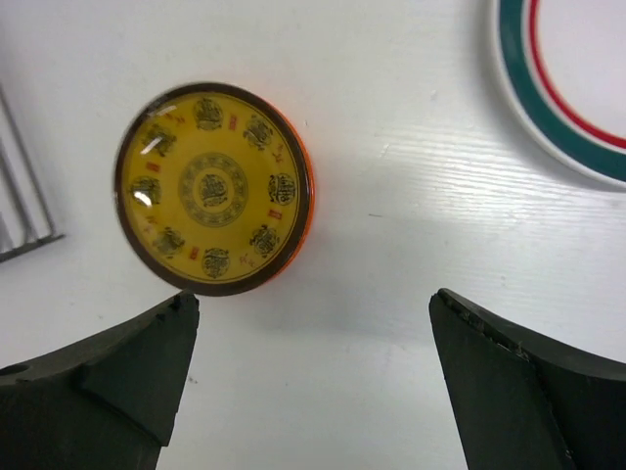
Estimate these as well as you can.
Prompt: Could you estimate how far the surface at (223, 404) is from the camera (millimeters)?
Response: It's about 311 millimeters away.

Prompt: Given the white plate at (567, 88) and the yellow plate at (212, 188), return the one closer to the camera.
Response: The white plate is in front.

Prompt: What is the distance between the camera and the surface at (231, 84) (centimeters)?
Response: I'd say 27.9 centimeters.

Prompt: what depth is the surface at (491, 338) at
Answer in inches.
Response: 3.8 inches from the camera.

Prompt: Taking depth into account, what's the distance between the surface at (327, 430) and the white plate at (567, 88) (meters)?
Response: approx 0.285 meters

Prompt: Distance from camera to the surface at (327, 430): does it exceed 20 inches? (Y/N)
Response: N.

